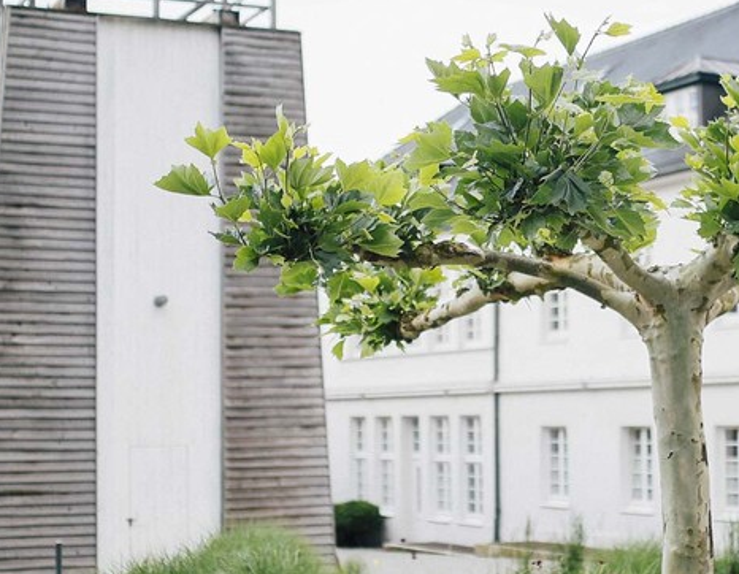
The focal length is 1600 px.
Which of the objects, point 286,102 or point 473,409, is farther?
point 473,409

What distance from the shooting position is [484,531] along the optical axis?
3212cm

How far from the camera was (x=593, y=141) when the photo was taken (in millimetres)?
5048

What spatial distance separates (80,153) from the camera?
1809cm

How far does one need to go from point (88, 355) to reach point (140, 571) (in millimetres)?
5442

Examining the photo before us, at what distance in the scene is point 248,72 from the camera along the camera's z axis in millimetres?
18904

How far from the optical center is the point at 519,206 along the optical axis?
16.7 feet

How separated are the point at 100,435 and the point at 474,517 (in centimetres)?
1616

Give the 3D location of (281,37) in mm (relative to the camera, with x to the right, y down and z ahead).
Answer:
(-1025, -2949, 19197)

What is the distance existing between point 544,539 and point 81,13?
1496 centimetres

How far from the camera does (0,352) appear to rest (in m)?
17.3

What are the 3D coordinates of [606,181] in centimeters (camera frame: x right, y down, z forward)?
(76, -34, 512)

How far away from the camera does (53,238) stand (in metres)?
17.8

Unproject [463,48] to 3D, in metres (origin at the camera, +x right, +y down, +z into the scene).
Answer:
(0.30, -0.75, 5.05)

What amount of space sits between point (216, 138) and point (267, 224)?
432 mm

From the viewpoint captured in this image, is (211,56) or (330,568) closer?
(330,568)

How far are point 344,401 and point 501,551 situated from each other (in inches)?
507

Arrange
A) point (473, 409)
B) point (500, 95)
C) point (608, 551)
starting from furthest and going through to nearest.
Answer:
point (473, 409)
point (608, 551)
point (500, 95)

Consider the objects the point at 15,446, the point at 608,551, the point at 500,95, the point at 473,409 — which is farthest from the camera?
the point at 473,409

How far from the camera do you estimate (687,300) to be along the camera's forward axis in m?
5.99

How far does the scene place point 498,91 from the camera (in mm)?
5002

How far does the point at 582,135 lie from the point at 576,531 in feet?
30.0

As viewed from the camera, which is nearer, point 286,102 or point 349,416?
point 286,102
